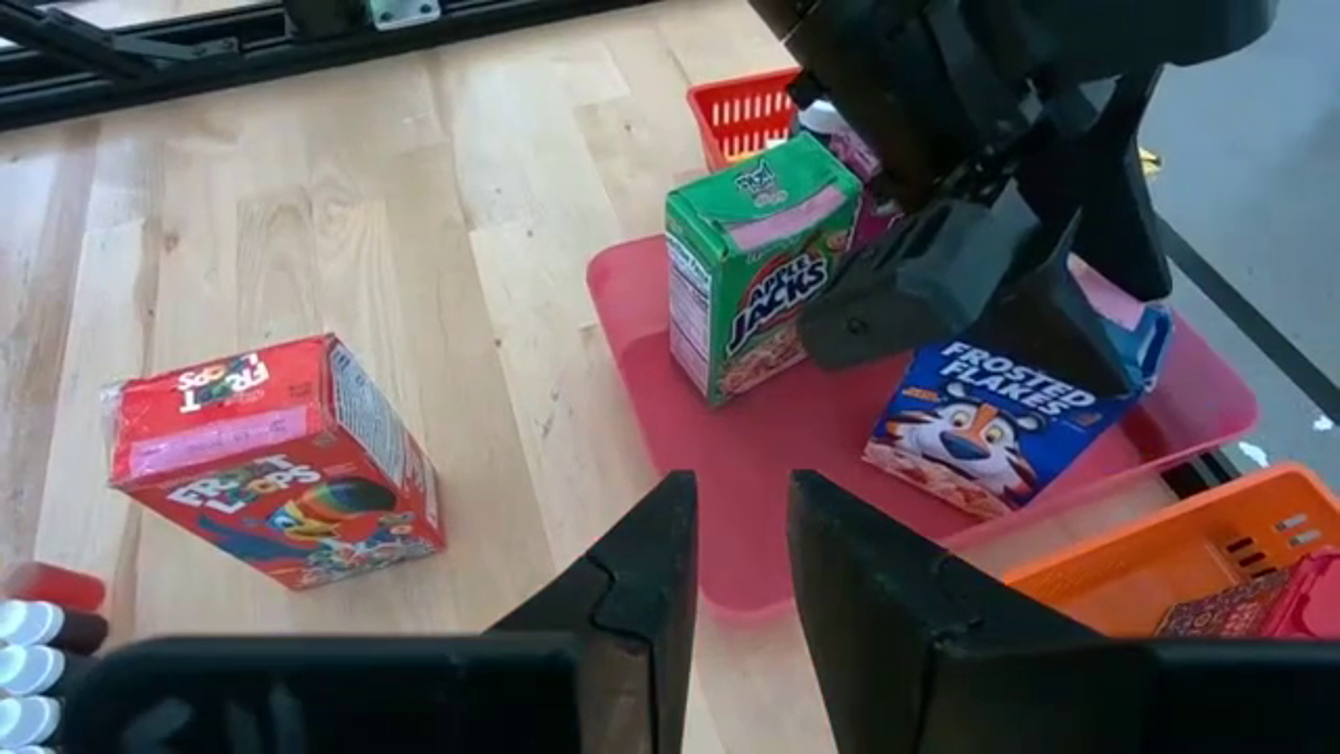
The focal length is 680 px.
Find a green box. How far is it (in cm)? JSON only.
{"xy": [761, 218], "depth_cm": 27.0}
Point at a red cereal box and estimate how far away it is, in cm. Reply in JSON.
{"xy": [266, 451], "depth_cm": 21.8}
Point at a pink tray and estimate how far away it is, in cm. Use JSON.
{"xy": [798, 422], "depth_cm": 35.5}
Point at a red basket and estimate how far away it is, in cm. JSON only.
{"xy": [742, 107], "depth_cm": 42.8}
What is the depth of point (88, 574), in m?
0.31
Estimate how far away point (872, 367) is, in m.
0.37
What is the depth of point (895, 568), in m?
0.07
